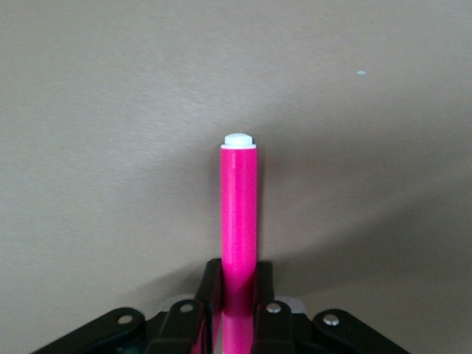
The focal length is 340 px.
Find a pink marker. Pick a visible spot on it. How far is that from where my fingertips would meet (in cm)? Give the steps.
Where the fingertips would meet: at (238, 283), depth ≈ 16.4 cm
Pink marker: at (237, 150), depth ≈ 14.1 cm
Ahead = object depth - fingertip depth = 14.1 - 16.4 = -2.3 cm
Right of the fingertips ≈ 0.1 cm
Down from the fingertips ≈ -6.4 cm
Straight-line distance = √(ahead² + right² + down²) = √((-2.3)² + 0.1² + (-6.4)²) = 6.8 cm
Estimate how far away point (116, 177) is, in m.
0.155
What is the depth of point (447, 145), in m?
0.151
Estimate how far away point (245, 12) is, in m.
0.149
